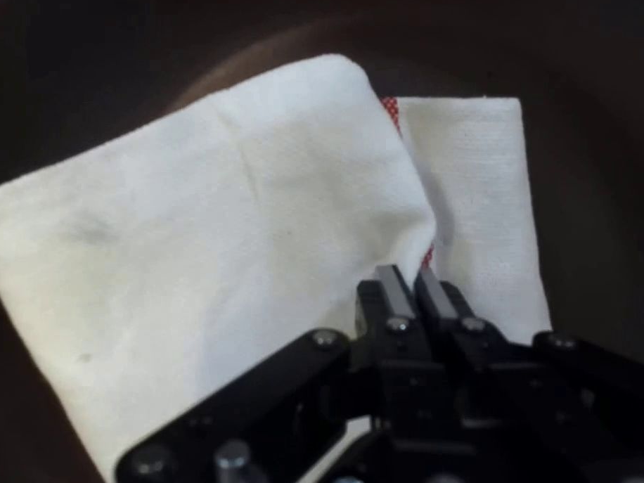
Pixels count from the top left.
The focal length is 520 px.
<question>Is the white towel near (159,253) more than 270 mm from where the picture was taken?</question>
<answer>no</answer>
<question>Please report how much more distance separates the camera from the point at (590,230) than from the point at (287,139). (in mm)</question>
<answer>30 mm</answer>
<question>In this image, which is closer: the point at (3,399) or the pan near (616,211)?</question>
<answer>the point at (3,399)</answer>
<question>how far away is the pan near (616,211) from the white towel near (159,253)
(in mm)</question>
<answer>167 mm</answer>
